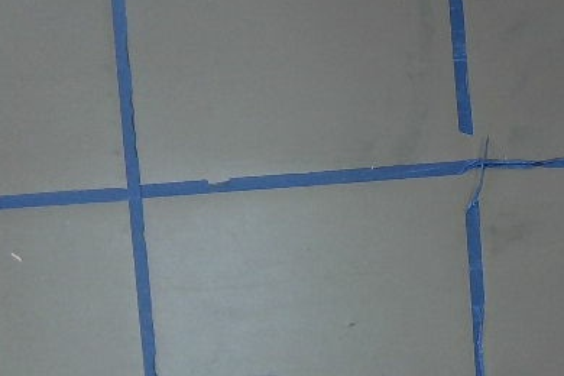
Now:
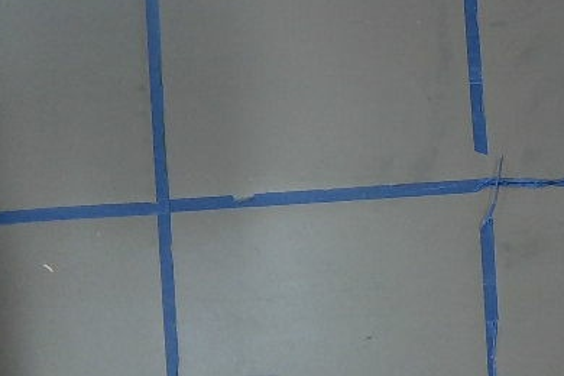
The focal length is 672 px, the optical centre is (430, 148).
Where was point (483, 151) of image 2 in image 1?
[468, 131]
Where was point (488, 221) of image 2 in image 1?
[473, 204]
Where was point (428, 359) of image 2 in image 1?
[413, 346]
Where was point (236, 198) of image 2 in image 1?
[211, 183]
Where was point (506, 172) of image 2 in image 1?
[492, 153]
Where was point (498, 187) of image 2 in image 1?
[483, 168]
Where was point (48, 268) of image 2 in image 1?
[16, 257]
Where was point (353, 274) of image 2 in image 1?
[334, 259]
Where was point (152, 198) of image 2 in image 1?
[123, 184]
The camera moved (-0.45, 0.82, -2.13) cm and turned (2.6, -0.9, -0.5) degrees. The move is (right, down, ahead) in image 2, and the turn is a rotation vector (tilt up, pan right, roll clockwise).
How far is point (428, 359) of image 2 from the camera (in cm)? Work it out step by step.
Same point in image 1: (413, 346)
Lens distortion: small
Corrected for the turn = (413, 346) rotated by (-2.6, 0.9, 0.5) degrees = (422, 379)
Parallax in y = 379 - 359 = 20 px
Pixels from centre = 379 - 148 = 231 px
Depth = (focal length * move down - pixels from centre * move ahead) / parallax = (672 * 0.82 - 231 * (-2.13)) / 20 = (551.04 - (-492.03)) / 20 = 1043.07 / 20 = 52.2 cm
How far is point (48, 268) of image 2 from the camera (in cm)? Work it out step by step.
Same point in image 1: (16, 257)
Lens distortion: small
Corrected for the turn = (16, 257) rotated by (-2.6, 0.9, 0.5) degrees = (26, 284)
Parallax in x = 26 - 48 = -22 px
Pixels from centre = 26 - 430 = -404 px
Depth = (focal length * move right - pixels from centre * move ahead) / parallax = (672 * (-0.45) - (-404) * (-2.13)) / (-22) = (-302.4 - 860.52) / (-22) = -1162.92 / (-22) = 52.9 cm
